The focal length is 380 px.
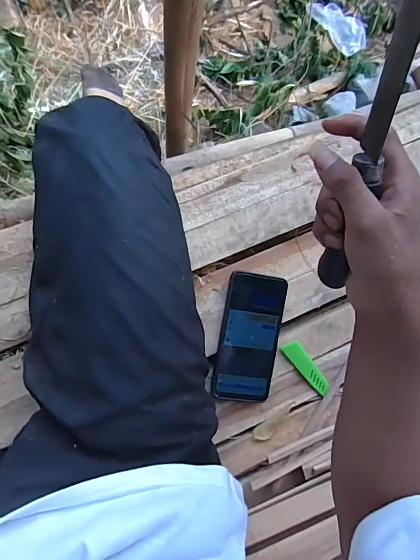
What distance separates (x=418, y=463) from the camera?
300 mm

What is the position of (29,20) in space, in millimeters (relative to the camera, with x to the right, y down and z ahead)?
(-577, -832, 1193)

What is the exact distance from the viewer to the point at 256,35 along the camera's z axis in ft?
4.49

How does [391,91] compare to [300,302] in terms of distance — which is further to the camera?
[300,302]

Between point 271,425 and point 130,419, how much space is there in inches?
9.82

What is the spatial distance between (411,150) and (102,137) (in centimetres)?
42.6

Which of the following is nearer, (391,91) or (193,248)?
(391,91)

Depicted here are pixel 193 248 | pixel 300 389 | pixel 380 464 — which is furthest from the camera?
pixel 300 389

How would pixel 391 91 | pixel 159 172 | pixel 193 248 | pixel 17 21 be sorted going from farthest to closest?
1. pixel 17 21
2. pixel 193 248
3. pixel 159 172
4. pixel 391 91

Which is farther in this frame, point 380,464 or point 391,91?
point 380,464

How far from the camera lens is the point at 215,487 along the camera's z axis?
13.73 inches

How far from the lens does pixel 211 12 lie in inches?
47.98

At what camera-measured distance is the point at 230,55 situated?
131.7 centimetres

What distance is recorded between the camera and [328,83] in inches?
54.94

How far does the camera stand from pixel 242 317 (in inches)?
19.68

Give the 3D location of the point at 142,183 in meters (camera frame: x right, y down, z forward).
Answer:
(-0.071, -0.101, 0.392)

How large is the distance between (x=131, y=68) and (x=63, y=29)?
35.5 centimetres

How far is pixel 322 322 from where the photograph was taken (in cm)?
53.1

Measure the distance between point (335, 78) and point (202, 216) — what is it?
1237 millimetres

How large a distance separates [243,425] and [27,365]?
292 mm

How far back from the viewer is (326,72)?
1.41 meters

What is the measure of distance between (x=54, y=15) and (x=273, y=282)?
49.34 inches

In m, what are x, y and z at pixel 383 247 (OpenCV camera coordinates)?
(0.110, -0.020, 0.237)
